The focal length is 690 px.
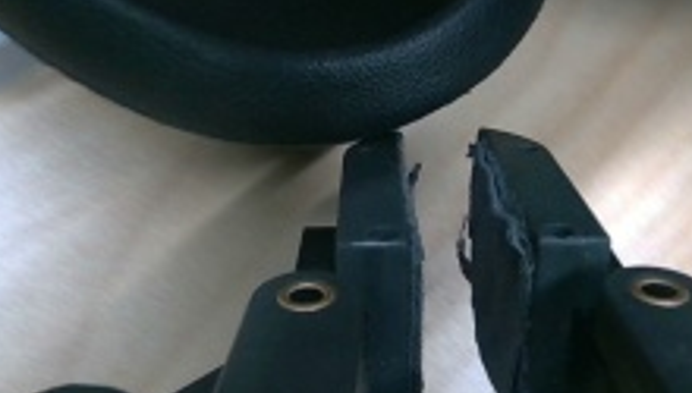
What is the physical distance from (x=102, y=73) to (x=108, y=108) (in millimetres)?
50

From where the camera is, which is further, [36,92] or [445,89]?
[36,92]

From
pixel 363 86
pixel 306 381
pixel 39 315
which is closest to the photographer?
pixel 306 381

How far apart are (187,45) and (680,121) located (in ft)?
0.35

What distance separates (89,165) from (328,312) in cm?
7.2

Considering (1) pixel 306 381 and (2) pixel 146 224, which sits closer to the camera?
(1) pixel 306 381

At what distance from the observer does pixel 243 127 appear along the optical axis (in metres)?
0.09

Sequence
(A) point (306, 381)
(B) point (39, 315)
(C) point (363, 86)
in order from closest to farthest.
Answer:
(A) point (306, 381) → (C) point (363, 86) → (B) point (39, 315)

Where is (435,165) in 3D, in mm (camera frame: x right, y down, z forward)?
(17, -6, 131)

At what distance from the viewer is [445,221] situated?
128 millimetres

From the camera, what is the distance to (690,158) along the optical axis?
13.7 cm

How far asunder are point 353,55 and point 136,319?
0.06 m

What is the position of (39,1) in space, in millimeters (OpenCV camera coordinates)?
(-34, -21, 78)

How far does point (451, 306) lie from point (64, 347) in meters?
0.07

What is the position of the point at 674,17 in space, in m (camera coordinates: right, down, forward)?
(0.072, -0.039, 0.144)

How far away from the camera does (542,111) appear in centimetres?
13.6

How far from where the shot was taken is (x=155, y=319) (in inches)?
4.75

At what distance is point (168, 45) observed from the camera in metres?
0.08

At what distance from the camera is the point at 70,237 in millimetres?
123

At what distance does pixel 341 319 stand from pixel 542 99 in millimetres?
84

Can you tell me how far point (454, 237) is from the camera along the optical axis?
127 mm

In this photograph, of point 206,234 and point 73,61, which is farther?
point 206,234

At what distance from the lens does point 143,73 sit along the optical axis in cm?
8.1
